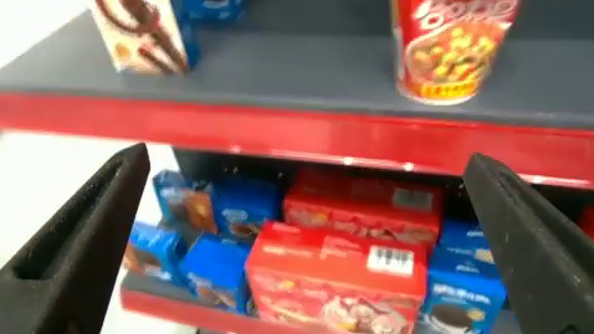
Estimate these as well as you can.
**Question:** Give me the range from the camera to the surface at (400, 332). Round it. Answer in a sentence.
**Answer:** Looking through the camera, the surface at (400, 332) is about 57 cm away.

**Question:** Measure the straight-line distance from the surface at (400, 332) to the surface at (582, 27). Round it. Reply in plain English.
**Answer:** Straight-line distance, the surface at (400, 332) to the surface at (582, 27): 42 cm.

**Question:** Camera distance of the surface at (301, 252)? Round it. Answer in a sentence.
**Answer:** The depth of the surface at (301, 252) is 57 cm.

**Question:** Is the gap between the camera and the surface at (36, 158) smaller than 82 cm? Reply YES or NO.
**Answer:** NO

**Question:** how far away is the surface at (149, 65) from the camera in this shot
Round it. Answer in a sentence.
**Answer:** From the viewpoint of this photo, the surface at (149, 65) is 41 cm away.

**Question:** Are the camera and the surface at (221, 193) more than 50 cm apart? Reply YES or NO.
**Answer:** YES

